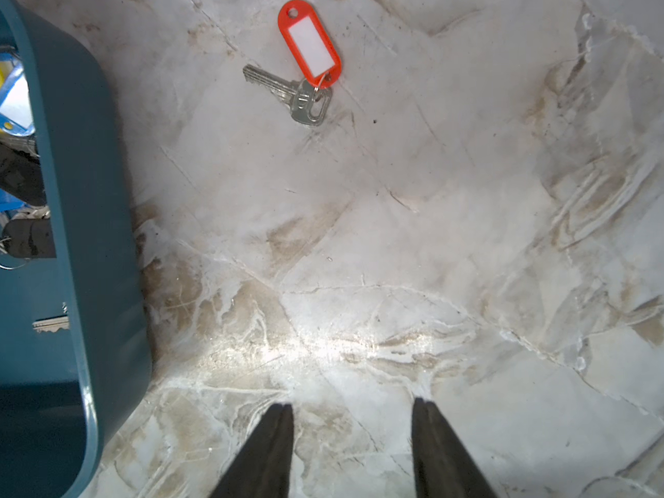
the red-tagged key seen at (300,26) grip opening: 2 cm
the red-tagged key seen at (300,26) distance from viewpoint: 20 cm
